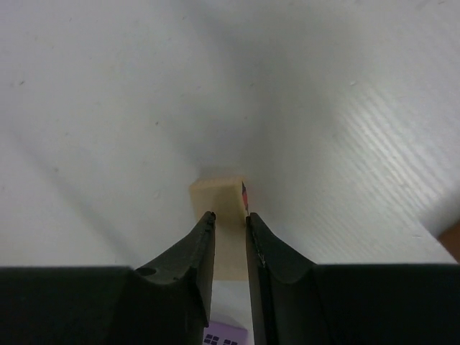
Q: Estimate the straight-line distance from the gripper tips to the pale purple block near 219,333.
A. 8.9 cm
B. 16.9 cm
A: A
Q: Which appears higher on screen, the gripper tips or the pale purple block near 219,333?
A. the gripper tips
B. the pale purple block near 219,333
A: A
